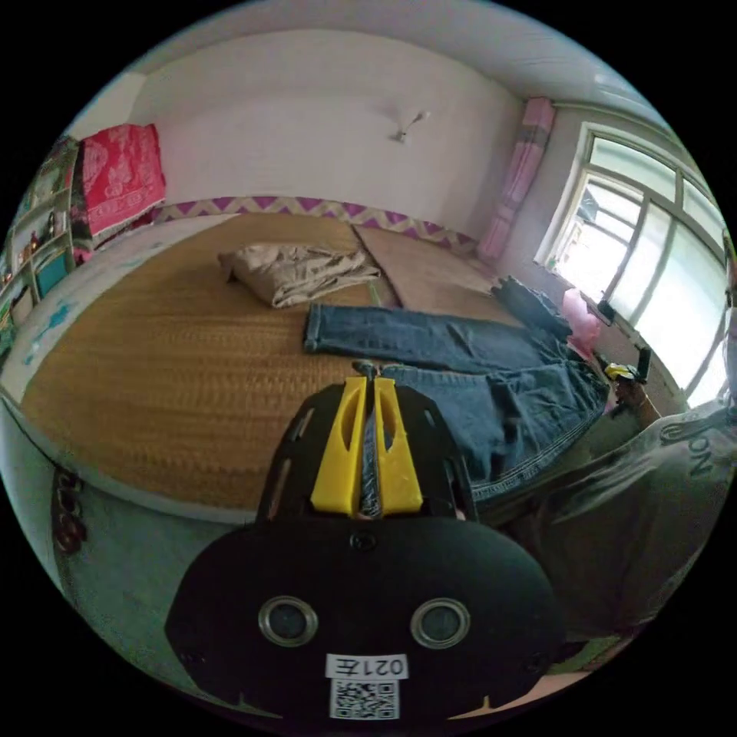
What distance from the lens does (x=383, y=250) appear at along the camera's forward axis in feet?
3.578

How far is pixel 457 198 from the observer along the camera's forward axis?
1.683 metres

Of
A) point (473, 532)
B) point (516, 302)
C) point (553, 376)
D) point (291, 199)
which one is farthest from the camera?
point (291, 199)

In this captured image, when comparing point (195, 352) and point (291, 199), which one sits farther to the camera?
point (291, 199)

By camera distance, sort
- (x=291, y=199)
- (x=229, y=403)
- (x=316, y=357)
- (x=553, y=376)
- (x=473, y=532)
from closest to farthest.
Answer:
(x=473, y=532) < (x=229, y=403) < (x=316, y=357) < (x=553, y=376) < (x=291, y=199)

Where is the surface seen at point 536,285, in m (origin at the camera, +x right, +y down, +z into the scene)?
(1.487, -0.815, 1.543)

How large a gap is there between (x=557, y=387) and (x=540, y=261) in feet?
6.048

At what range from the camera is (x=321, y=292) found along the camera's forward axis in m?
0.526

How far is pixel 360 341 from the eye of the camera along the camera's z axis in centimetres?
42.9

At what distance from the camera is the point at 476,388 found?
1.405ft

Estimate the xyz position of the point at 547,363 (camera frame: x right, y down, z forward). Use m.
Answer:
(0.634, -0.043, 0.635)

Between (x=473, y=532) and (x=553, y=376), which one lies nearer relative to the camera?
(x=473, y=532)

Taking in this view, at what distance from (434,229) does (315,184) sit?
1240 mm

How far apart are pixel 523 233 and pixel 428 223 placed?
982 mm

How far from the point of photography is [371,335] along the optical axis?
0.452 metres

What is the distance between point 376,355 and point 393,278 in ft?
1.588

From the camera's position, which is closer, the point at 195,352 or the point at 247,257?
the point at 195,352

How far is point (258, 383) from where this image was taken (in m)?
0.313

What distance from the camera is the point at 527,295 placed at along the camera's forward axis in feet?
2.797

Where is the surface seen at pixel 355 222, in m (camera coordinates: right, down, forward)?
(-0.171, -1.437, 1.737)

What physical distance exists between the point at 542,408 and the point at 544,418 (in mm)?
30

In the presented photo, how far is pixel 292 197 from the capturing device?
1.468 m

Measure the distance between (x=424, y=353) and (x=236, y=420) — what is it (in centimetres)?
37.7
